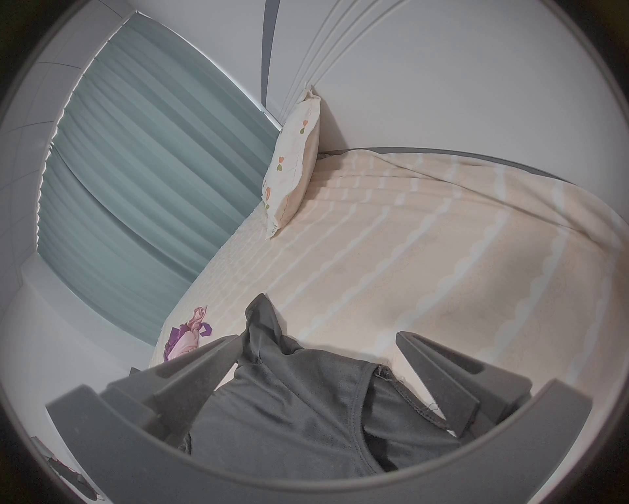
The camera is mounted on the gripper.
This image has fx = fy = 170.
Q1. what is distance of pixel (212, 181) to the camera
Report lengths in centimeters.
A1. 120.1

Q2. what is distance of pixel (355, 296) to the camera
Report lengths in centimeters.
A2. 21.1

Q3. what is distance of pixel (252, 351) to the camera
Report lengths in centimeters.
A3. 25.2

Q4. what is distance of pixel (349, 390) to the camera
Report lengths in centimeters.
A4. 13.5

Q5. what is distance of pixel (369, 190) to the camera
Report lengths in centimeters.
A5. 33.2

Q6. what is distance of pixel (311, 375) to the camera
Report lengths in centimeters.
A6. 16.3

